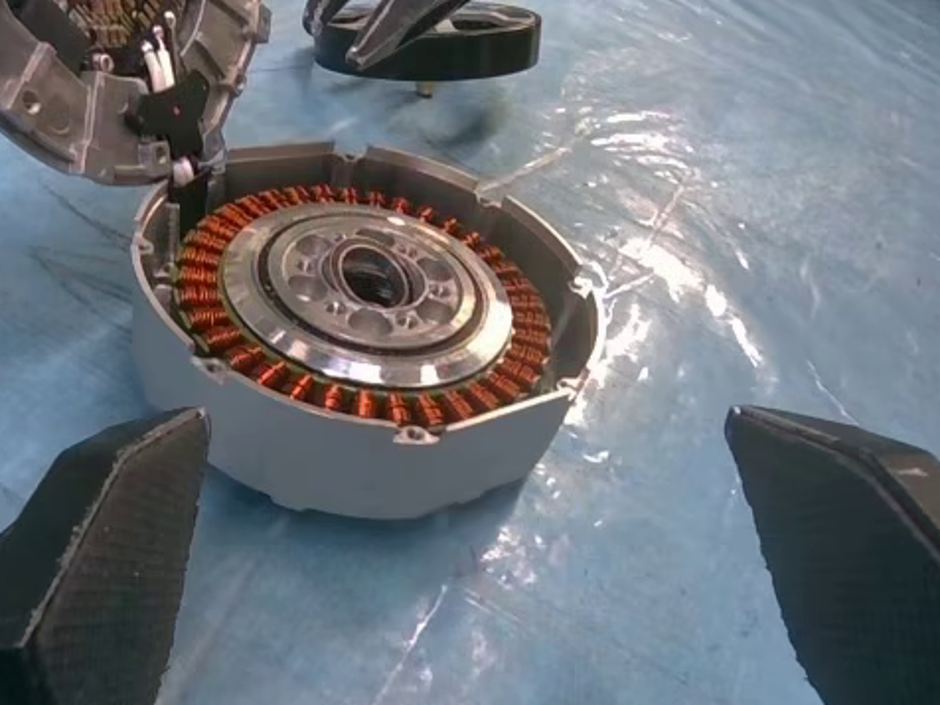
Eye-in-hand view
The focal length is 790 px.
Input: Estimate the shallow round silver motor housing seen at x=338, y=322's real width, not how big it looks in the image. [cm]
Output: 8.5 centimeters
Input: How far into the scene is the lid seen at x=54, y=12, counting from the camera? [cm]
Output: 12.6 centimeters
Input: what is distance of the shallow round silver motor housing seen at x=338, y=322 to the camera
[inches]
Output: 5.6 inches
